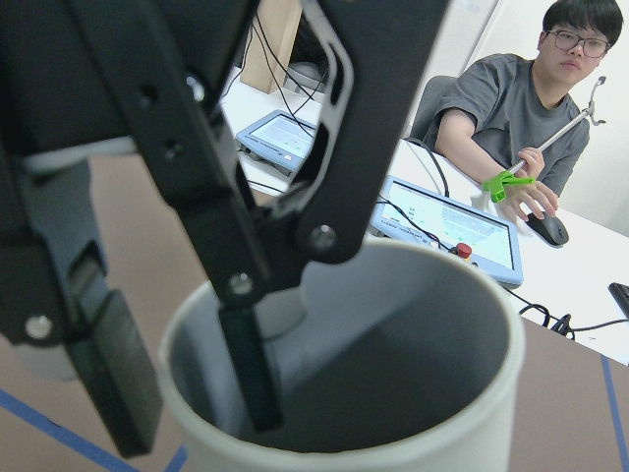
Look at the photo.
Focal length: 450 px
In this picture, how far from the camera is the spot at <449, 123>? Answer in a sentence. -> Looking through the camera, the spot at <449, 123> is about 127.7 cm away.
Check if the spot at <562, 262> is closer to camera than the spot at <182, 425>. Answer yes or no. -> no
How far apart are the spot at <63, 231> and the spot at <362, 163> in real space, point to point? Answer in a sentence. -> Going straight from the spot at <63, 231> to the spot at <362, 163> covers 6.6 cm.
Between the spot at <449, 123> and the spot at <69, 230>, how far is it? Answer in a sentence. -> A string stretched from the spot at <69, 230> to the spot at <449, 123> would measure 129.1 cm.
In this picture, how far from the camera is the spot at <362, 163>? Answer in a sentence. -> The camera sees the spot at <362, 163> at a depth of 9.3 cm.
